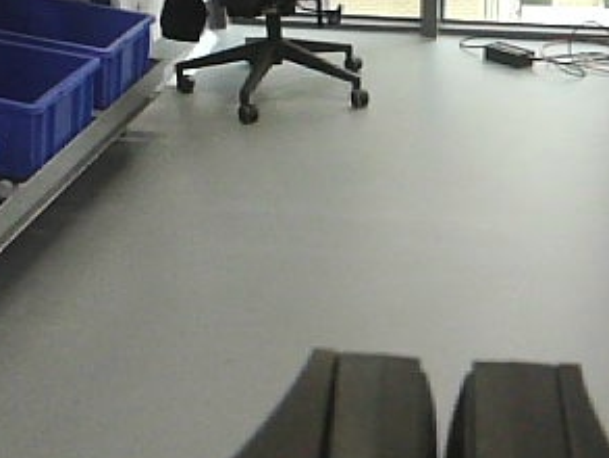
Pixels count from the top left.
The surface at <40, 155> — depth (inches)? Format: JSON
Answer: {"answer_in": 85.1}
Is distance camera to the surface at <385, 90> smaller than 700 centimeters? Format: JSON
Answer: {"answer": true}
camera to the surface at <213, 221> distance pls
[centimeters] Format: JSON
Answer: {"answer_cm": 241.9}
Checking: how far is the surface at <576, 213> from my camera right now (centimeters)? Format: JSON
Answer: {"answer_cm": 238.7}
